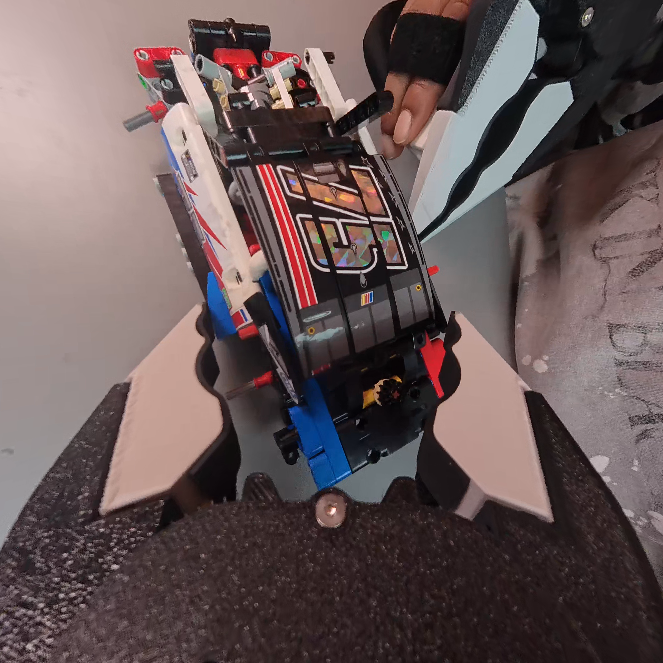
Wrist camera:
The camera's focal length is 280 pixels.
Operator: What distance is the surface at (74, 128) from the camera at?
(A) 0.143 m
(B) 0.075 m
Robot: (A)
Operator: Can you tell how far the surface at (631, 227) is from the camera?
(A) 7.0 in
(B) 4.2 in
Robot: (A)
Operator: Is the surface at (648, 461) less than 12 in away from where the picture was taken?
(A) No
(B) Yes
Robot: (B)
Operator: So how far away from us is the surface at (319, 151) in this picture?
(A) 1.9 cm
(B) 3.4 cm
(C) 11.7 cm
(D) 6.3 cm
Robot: (C)
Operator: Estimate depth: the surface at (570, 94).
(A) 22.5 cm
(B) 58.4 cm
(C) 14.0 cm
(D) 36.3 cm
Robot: (C)
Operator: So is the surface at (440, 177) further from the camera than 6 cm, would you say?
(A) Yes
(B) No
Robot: (A)
